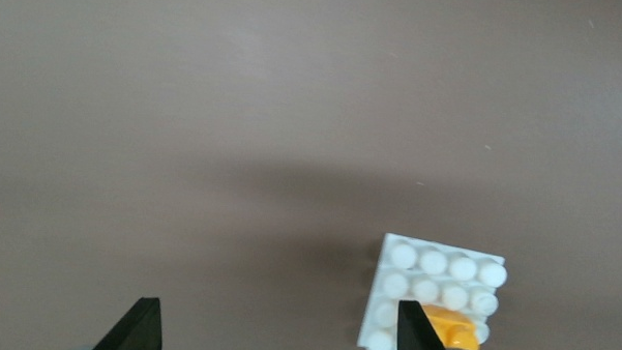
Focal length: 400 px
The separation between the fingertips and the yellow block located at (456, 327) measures 28.6 cm.
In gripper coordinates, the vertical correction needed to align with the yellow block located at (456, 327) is 12.0 cm down.
